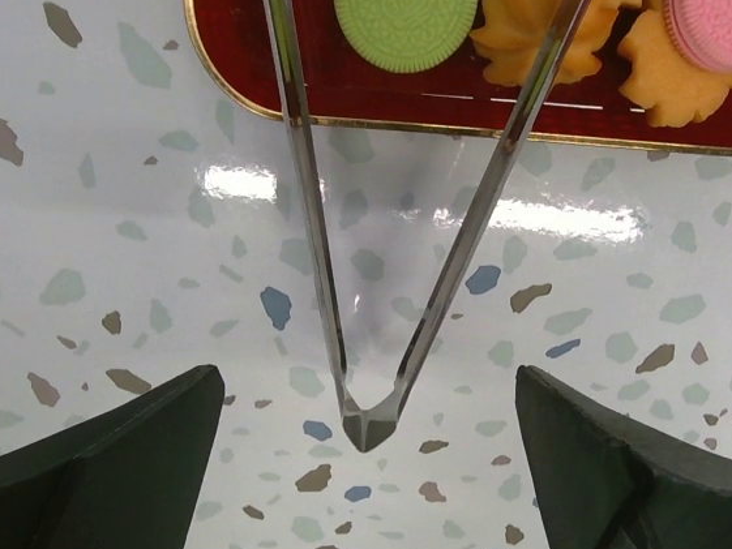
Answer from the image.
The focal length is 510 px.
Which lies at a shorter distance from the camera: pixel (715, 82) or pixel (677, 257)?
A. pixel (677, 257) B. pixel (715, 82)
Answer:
B. pixel (715, 82)
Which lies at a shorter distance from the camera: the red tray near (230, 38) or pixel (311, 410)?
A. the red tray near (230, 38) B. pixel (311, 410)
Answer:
A. the red tray near (230, 38)
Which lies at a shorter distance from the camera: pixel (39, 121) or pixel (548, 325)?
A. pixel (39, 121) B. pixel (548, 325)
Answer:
A. pixel (39, 121)
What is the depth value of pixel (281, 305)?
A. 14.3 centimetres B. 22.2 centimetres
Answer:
B. 22.2 centimetres
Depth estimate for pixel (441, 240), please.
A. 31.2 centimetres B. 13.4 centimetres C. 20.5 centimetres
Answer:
C. 20.5 centimetres
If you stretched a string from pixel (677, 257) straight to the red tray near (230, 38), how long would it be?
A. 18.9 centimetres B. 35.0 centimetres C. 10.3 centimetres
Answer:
A. 18.9 centimetres
